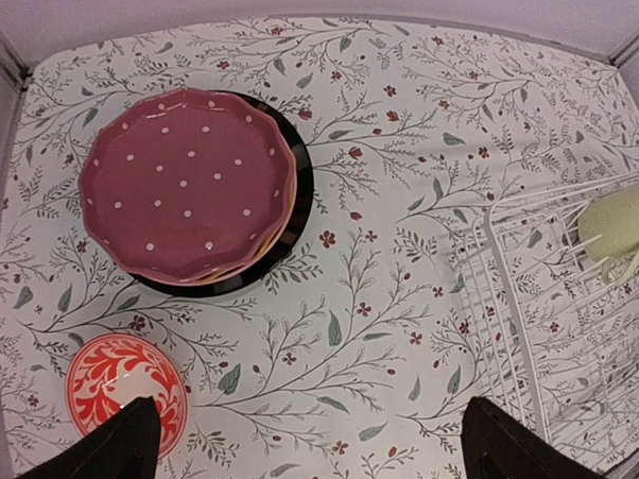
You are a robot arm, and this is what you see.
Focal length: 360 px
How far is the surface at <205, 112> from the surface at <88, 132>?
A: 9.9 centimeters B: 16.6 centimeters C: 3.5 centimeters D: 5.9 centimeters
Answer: B
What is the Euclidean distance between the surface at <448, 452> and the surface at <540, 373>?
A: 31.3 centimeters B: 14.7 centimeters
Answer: B
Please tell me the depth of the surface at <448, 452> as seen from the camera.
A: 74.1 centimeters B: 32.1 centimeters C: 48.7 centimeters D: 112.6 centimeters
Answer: B
